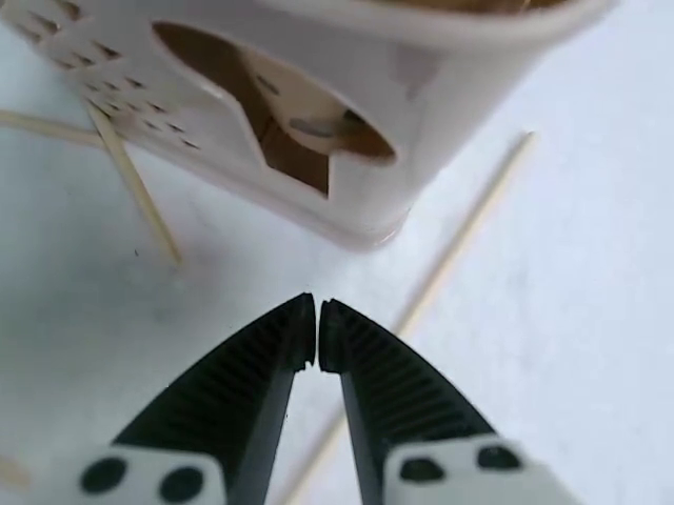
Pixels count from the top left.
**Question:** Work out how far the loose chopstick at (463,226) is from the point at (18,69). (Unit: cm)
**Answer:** A string stretched from the loose chopstick at (463,226) to the point at (18,69) would measure 21.2 centimetres.

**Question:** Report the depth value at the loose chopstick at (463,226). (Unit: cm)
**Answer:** The loose chopstick at (463,226) is at a depth of 20.8 centimetres.

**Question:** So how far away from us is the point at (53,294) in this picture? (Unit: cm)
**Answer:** The distance between the lens and the point at (53,294) is 19.9 centimetres.

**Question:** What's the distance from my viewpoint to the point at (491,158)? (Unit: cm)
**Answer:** The z-distance from the camera to the point at (491,158) is 21.2 centimetres.

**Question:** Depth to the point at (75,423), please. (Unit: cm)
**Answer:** The range from the camera to the point at (75,423) is 19.1 centimetres.

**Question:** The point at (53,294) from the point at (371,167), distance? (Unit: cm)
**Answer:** The point at (53,294) and the point at (371,167) sit about 16.6 centimetres from each other.

